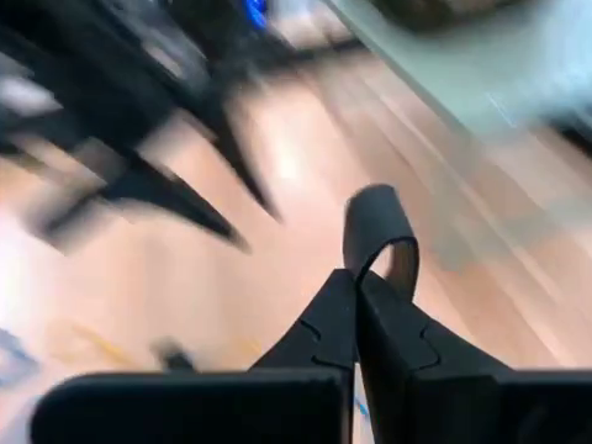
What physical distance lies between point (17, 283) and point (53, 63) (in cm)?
30.7

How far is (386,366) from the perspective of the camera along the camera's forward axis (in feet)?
0.239

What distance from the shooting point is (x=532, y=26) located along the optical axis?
33.6 centimetres

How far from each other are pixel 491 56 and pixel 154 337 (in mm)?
370

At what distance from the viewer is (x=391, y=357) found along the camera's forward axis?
6.9 centimetres

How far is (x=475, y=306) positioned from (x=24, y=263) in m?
0.455

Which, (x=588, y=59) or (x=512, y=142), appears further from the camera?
(x=512, y=142)

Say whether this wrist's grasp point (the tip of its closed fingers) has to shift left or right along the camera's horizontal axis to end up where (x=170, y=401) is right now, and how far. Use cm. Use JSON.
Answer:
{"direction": "left", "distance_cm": 2.8}

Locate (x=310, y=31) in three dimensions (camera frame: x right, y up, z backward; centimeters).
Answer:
(2.6, 33.4, -69.8)

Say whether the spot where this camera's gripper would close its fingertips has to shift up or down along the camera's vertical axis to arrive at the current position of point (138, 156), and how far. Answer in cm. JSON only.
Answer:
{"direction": "up", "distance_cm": 5.7}

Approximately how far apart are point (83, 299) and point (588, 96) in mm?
459

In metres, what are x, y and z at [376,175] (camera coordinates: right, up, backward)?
(0.094, 0.054, -0.459)

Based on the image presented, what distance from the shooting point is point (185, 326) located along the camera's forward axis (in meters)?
0.362

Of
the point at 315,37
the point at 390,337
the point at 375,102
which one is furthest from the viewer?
the point at 315,37

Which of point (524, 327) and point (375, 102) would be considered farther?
point (375, 102)

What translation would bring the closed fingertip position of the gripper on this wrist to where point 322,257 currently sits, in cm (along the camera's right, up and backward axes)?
(1.0, -1.6, -28.4)

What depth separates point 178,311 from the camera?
37.4cm

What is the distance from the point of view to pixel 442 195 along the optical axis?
1.394 ft

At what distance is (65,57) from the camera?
0.203m

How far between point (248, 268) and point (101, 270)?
15.3 cm

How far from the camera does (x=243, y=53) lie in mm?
229

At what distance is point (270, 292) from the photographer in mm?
373

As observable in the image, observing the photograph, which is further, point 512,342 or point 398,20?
point 398,20

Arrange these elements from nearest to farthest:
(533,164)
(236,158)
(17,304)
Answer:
1. (236,158)
2. (17,304)
3. (533,164)

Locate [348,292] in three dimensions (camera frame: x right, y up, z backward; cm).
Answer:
(1.2, -1.6, -8.8)

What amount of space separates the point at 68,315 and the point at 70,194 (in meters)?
0.204

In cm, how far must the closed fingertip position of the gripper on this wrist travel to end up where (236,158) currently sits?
15.7
